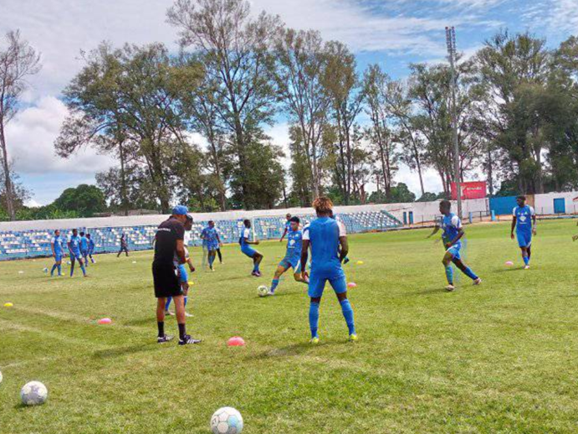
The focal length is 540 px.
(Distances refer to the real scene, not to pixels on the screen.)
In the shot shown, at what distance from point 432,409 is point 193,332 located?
5.16 metres

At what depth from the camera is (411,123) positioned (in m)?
69.7

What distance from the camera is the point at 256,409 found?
527 cm

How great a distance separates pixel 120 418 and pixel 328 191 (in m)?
70.9

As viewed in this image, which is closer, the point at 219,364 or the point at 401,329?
the point at 219,364

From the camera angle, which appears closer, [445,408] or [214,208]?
[445,408]

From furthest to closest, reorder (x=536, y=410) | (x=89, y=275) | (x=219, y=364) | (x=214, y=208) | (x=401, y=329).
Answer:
(x=214, y=208) → (x=89, y=275) → (x=401, y=329) → (x=219, y=364) → (x=536, y=410)

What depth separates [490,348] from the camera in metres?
6.81

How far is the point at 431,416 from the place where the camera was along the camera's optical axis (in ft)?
15.7

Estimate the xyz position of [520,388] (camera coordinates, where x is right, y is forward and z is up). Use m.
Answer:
(2.29, 5.32, -1.69)

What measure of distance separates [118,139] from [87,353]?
44348mm

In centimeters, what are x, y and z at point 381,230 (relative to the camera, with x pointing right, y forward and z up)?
(922, 5406, -138)

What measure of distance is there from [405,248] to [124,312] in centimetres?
1806

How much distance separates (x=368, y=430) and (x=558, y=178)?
71.3 metres

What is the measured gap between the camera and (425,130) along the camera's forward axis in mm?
70440

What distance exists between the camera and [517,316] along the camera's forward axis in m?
8.69

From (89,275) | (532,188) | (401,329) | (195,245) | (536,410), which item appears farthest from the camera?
(532,188)

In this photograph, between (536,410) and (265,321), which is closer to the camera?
(536,410)

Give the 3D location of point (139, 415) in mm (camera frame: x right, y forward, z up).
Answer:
(-1469, 5311, -1940)

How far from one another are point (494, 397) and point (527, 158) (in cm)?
6501

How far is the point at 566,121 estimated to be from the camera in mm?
62775

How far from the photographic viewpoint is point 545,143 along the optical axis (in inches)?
2558

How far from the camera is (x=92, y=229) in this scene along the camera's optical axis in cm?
4107
